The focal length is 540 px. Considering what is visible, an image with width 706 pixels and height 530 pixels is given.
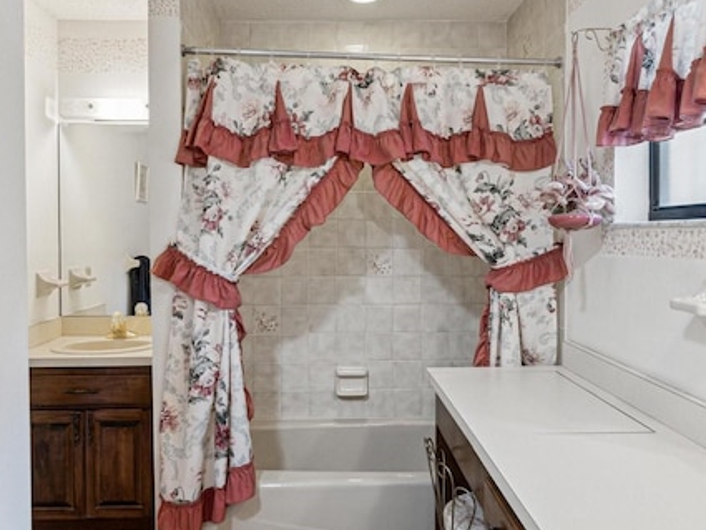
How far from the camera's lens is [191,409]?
212 centimetres

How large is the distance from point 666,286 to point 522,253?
2.27 feet

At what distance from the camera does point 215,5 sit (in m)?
2.68

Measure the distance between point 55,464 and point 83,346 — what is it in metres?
0.58

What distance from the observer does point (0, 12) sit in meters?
1.01

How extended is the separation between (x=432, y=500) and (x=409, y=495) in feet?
0.33

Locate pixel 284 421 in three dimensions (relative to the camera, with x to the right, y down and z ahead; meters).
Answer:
(-0.37, 0.85, 2.96)

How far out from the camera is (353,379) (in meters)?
2.96

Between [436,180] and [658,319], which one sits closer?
[658,319]

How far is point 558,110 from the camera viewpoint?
2.25 metres

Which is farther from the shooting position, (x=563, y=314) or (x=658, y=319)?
(x=563, y=314)

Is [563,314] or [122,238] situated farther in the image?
[122,238]

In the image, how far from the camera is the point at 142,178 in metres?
3.00

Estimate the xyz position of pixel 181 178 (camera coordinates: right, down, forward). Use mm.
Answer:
(-699, -354, 2183)

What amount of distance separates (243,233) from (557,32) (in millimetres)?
1555

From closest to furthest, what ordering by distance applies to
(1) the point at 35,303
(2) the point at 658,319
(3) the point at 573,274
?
(2) the point at 658,319, (3) the point at 573,274, (1) the point at 35,303

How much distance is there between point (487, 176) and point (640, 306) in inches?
30.9

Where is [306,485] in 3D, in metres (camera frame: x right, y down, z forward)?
(-0.20, 0.93, 2.30)

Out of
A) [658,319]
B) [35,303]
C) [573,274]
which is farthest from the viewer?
[35,303]

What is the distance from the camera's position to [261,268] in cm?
219

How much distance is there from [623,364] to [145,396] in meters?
2.01

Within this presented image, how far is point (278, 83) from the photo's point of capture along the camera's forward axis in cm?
210

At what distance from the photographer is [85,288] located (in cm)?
301
